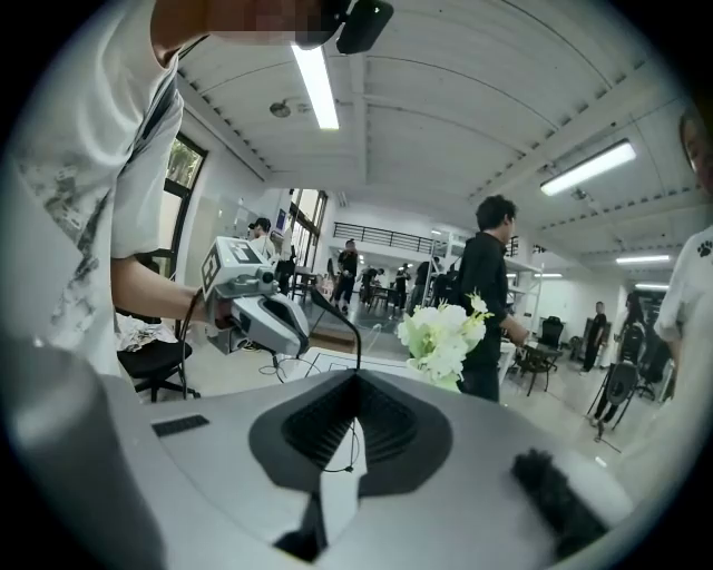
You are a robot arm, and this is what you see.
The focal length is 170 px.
> 2 m — is the point at <355, 226> closer than that to the camera? Answer in JSON.
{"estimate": false}
> Find the depth of the point at <246, 147>. I need it in m. Roughly is fine. Answer in JSON.
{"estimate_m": 1.9}
> the depth at the point at <467, 172> (m)? Roughly is fine. Answer in JSON.
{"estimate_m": 1.9}
> What depth does the camera see the point at <494, 274> at (m)? Roughly is fine. Answer in JSON.
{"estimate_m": 0.6}
